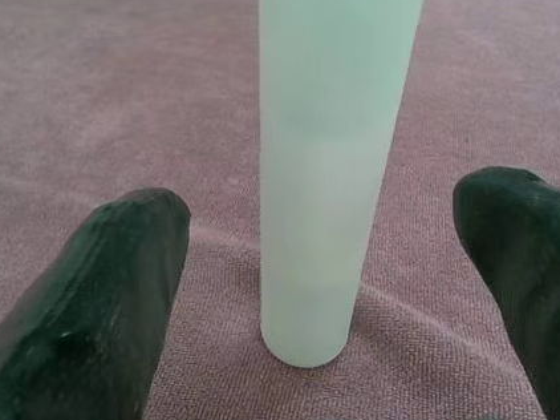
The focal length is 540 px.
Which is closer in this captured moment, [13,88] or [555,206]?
[555,206]

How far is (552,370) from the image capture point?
0.253 ft

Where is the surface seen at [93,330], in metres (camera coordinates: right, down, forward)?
(-0.022, 0.014, 0.064)

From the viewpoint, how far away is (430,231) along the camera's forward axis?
8.48 inches

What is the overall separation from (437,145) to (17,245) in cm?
19.3

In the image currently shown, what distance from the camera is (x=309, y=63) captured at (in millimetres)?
98

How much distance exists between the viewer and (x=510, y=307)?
0.293 ft

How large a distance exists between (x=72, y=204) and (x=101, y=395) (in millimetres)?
174

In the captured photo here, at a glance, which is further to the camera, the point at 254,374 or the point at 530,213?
the point at 254,374

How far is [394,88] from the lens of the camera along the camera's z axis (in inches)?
4.16

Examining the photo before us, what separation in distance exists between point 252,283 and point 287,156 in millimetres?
87

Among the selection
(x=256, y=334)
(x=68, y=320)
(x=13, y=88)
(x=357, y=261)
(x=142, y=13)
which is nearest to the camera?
(x=68, y=320)

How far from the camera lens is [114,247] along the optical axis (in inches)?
2.93

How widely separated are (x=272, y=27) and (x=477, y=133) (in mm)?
203

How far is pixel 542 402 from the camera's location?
3.22 inches

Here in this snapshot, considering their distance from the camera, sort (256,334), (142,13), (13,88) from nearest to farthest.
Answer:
1. (256,334)
2. (13,88)
3. (142,13)

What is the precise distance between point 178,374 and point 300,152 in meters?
0.088

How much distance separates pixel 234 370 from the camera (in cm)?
16.6

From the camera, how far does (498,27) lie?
0.393 meters

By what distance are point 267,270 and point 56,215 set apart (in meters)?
0.116

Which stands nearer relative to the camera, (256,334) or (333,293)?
(333,293)

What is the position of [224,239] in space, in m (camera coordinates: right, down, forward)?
(-0.021, 0.011, 0.210)

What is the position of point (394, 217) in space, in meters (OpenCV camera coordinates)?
(0.047, 0.003, 0.221)
